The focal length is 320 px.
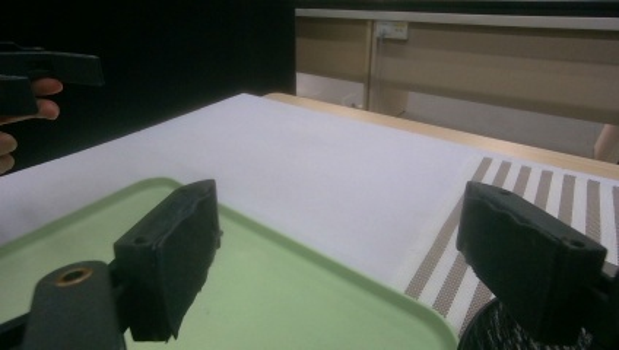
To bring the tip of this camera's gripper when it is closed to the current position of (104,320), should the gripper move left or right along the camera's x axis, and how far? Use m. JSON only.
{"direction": "left", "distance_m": 0.037}

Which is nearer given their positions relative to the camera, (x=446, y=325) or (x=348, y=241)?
(x=446, y=325)

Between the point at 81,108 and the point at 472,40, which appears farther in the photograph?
the point at 472,40

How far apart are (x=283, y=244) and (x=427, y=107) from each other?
221.1 cm

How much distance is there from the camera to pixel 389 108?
1914 mm

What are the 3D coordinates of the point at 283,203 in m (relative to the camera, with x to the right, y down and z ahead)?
(-0.028, 0.032, 0.357)

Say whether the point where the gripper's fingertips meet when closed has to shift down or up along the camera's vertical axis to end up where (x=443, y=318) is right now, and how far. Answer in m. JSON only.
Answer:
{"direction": "down", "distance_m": 0.091}

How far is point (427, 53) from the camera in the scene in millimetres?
1502

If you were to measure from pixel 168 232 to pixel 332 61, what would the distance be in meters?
1.83

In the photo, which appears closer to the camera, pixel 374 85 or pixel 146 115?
pixel 146 115

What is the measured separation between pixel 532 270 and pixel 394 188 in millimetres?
312

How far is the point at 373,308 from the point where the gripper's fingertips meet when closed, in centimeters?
15.8

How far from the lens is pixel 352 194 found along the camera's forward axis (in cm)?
36.8

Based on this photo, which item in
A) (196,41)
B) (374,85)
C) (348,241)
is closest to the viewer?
(348,241)

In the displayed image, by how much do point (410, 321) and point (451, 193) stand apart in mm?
185

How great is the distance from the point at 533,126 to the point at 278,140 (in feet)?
7.65

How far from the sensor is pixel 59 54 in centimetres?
26.7

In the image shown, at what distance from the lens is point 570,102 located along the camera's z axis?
128.1cm

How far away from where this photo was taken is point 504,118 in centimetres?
227.7

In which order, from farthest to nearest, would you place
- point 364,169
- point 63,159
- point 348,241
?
point 63,159 → point 364,169 → point 348,241

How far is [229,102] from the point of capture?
65.3cm

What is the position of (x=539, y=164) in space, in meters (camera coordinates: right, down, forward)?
(0.299, -0.014, 0.408)

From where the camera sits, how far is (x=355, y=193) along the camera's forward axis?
0.37 metres

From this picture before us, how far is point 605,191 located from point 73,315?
0.48 m

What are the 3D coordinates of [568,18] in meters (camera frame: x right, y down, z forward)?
(0.940, -0.568, 1.142)

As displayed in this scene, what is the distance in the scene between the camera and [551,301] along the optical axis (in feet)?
0.21

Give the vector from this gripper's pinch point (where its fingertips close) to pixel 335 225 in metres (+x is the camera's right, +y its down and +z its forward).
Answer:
(0.018, 0.045, 0.210)
